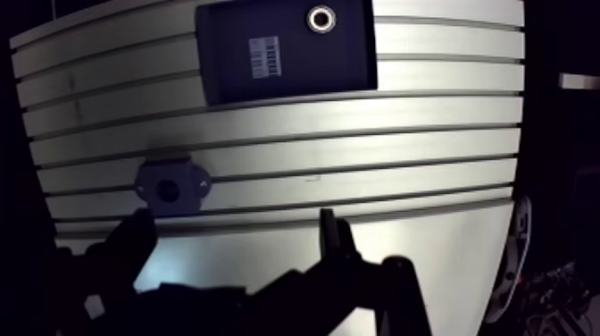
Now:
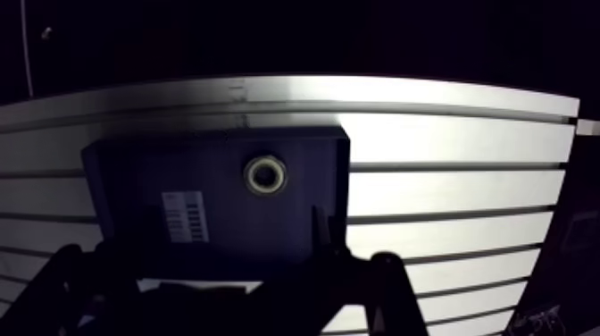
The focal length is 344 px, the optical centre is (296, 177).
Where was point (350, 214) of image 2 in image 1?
[378, 51]
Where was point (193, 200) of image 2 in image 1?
[271, 43]
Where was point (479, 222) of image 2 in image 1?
[470, 63]
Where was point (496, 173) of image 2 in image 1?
[473, 27]
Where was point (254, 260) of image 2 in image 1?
[314, 86]
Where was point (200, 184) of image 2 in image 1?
[276, 29]
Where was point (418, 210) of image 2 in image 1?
[423, 49]
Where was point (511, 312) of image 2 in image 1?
[517, 159]
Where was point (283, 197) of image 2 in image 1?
[334, 33]
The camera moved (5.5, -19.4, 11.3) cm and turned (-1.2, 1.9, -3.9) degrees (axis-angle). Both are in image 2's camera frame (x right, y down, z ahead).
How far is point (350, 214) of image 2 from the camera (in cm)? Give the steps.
Same point in image 1: (378, 51)
Lens distortion: too large to triangulate
Estimated depth ≈ 29.3 cm
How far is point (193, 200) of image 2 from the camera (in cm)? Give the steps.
Same point in image 1: (271, 43)
Lens distortion: too large to triangulate
Estimated depth ≈ 27.8 cm
